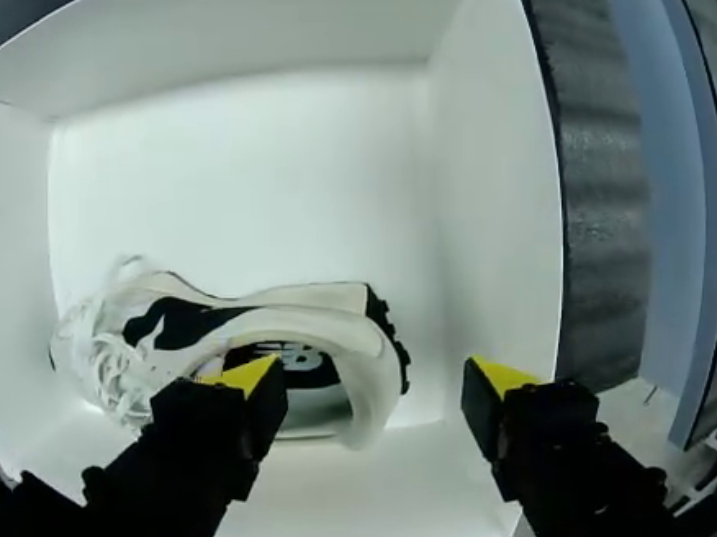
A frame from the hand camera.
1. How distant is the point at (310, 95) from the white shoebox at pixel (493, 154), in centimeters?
Around 15.0 centimeters.
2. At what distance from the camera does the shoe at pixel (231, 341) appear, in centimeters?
Around 16.8 centimeters.
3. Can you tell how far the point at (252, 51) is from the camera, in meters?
Around 0.193 meters.
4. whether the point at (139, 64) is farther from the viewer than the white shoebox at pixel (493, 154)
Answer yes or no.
Yes.
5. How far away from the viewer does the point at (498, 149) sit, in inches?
Around 5.7 inches.
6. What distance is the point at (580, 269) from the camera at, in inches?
Around 10.4 inches.
